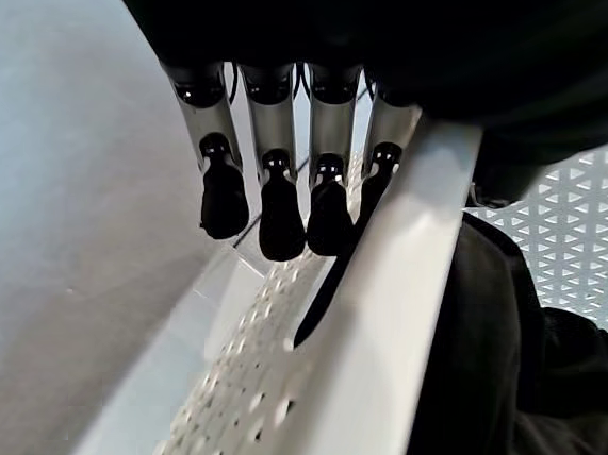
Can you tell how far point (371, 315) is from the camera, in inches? 2.5 in
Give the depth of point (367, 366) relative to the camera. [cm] 6.1 cm
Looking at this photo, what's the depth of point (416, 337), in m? 0.064 m
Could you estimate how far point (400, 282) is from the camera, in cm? 6.8 cm
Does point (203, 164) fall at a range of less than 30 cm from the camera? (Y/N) Y
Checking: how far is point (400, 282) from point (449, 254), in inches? 0.6 in
